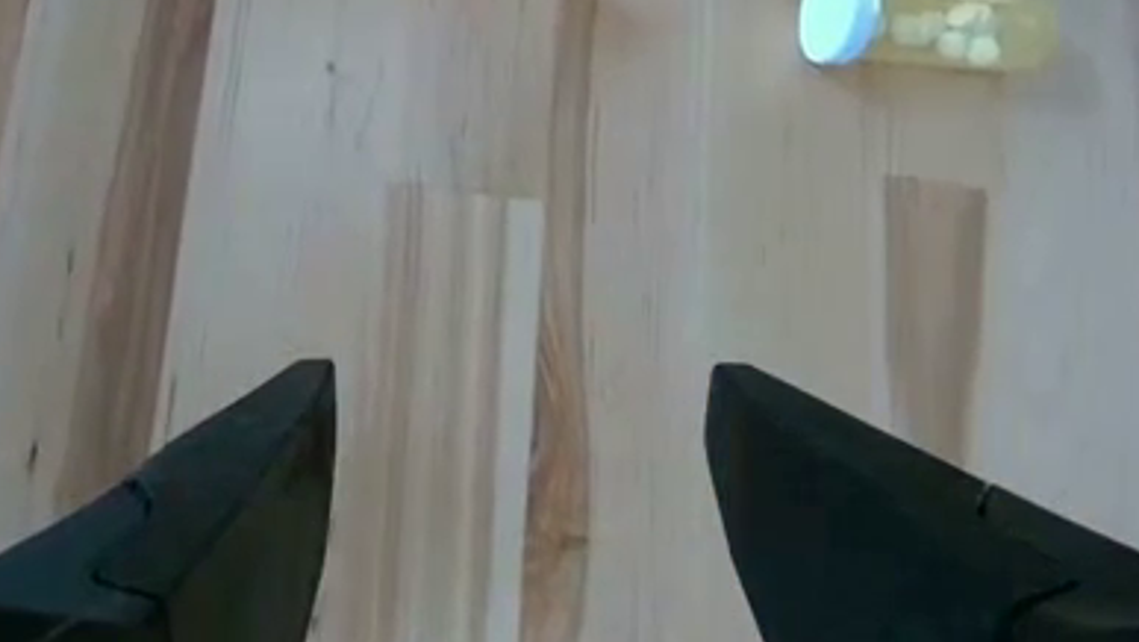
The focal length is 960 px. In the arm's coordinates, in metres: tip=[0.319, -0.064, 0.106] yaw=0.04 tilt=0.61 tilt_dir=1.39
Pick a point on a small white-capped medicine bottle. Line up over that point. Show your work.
Small white-capped medicine bottle: pixel (881, 16)
Where the gripper would land: (424, 446)
Offset right in the image ≈ 0.114 m
Offset up in the image ≈ 0.108 m
Image right, in the arm's axes = (cos(yaw), sin(yaw)) = (cos(0.04), sin(0.04)) = (0.999, 0.040)
Image up, in the arm's axes = (-sin(yaw), cos(yaw)) = (-0.040, 0.999)
Move = offset right × image right + offset up × image up = 0.114 × (0.999, 0.040) + 0.108 × (-0.040, 0.999) = (0.110, 0.112) m
Target = tip + move = (0.319, -0.064) + (0.110, 0.112) = (0.429, 0.048) m
Length of the move = √(0.110² + 0.112²) = 0.157 m
Lined up already (within 0.02 m)? 0.157 ≥ 0.02, so no
